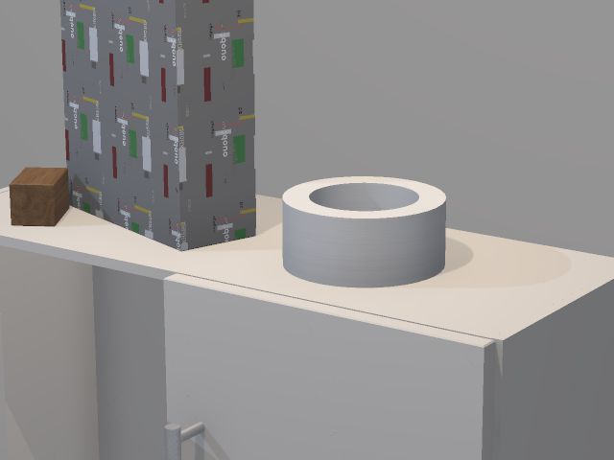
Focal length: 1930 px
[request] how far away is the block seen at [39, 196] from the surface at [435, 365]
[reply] I'd say 0.38 metres.
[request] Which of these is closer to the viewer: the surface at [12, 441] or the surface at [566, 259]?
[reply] The surface at [566, 259], I think.
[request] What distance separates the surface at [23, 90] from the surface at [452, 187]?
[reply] Best guess: 1.11 metres.
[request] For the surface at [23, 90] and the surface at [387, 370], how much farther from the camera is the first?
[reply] Depth difference is 3.61 metres.
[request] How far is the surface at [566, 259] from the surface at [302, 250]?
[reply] Looks like 0.19 metres.
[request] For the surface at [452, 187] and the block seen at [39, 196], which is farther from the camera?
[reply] The surface at [452, 187] is more distant.
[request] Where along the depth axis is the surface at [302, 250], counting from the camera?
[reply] The depth is 1.30 metres.
